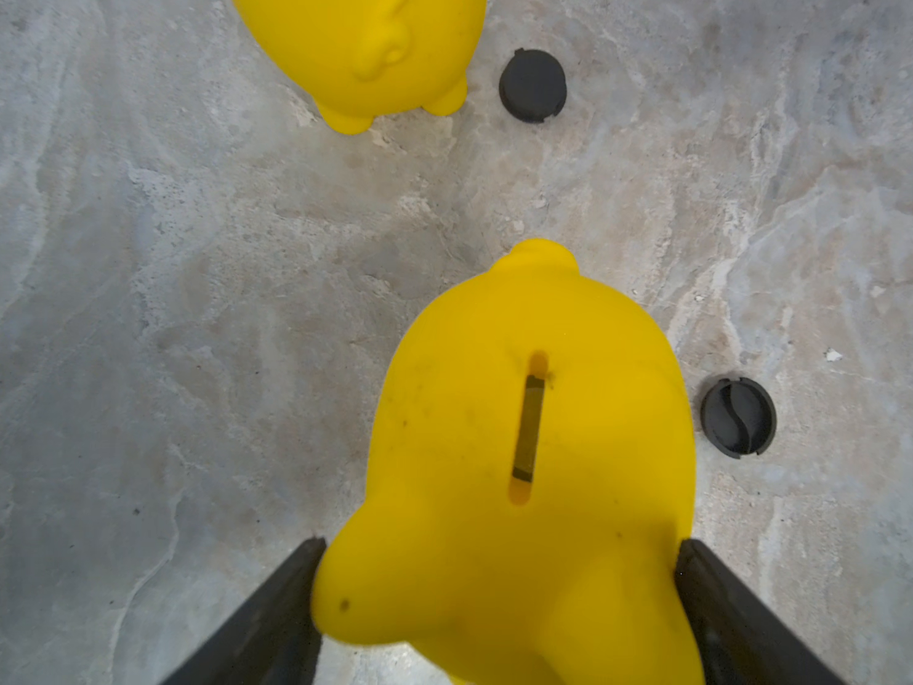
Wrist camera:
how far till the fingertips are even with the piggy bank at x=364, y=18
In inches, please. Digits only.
3.7
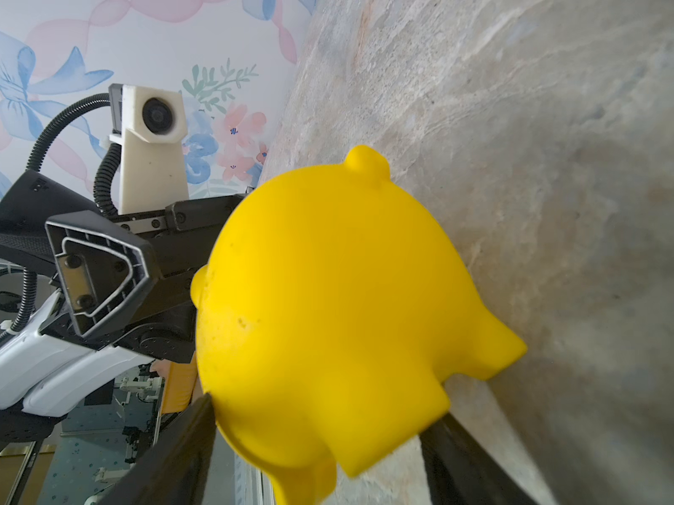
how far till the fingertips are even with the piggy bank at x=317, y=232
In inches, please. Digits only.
0.6
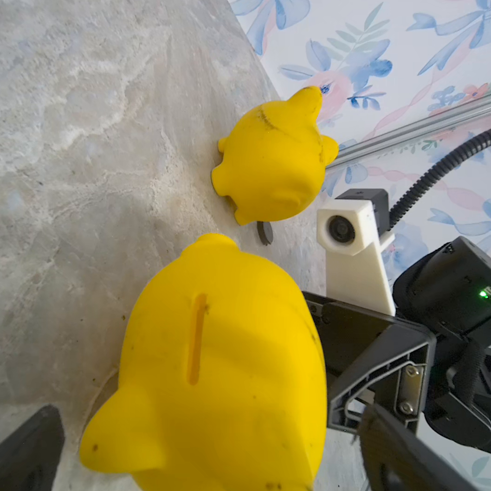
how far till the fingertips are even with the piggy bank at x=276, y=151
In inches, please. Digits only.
8.3
